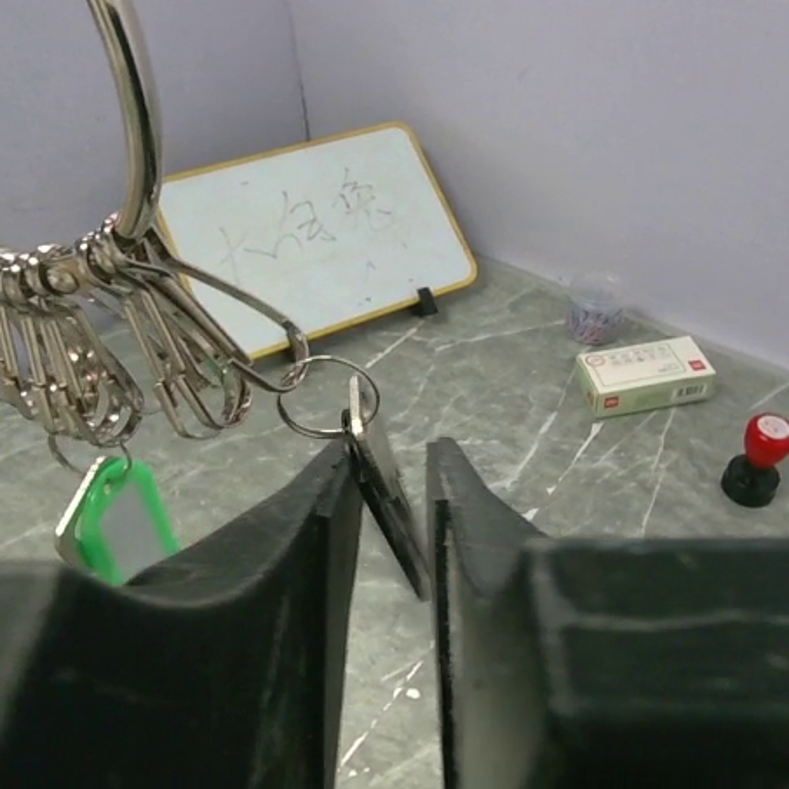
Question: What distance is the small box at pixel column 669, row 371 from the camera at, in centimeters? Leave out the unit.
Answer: 61.7

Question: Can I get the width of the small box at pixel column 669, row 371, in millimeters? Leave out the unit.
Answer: 62

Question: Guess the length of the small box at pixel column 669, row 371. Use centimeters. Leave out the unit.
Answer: 11.7

